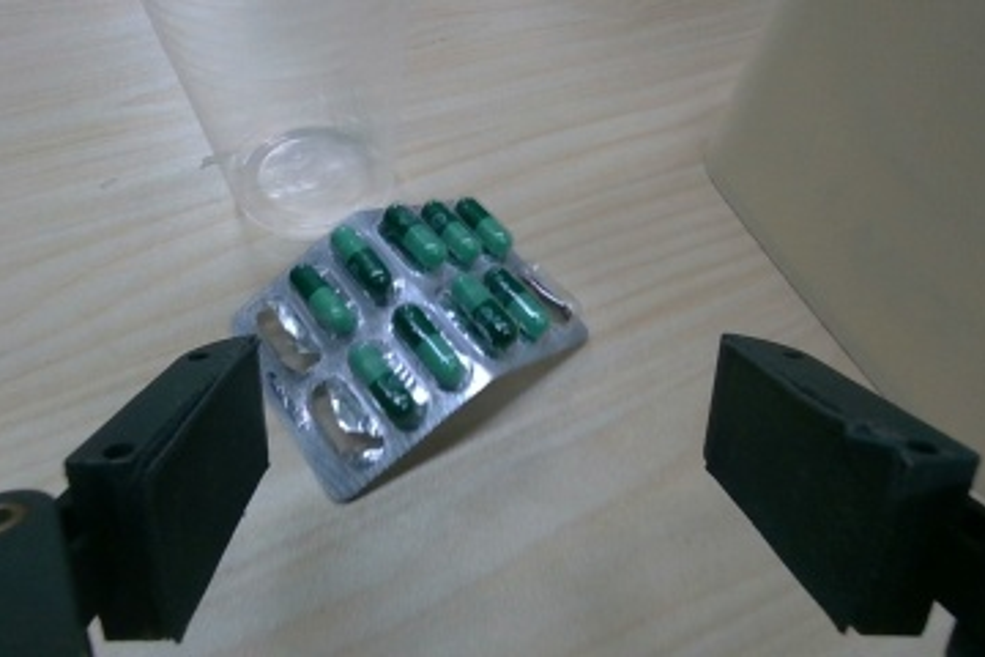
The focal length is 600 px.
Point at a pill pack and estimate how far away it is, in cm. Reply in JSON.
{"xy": [409, 310], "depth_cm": 13.9}
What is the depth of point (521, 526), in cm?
13.1
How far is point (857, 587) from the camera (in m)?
0.067
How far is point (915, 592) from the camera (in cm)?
6.5
